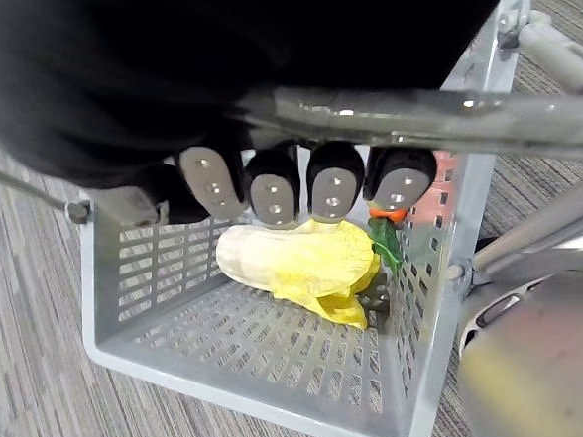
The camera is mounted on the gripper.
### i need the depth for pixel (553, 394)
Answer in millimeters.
About 78 mm.

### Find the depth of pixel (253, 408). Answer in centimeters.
About 21.1 cm.

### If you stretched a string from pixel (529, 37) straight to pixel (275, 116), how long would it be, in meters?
About 0.112 m.

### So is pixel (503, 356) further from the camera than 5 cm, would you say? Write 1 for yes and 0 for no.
1

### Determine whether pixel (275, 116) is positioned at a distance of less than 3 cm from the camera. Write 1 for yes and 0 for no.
0

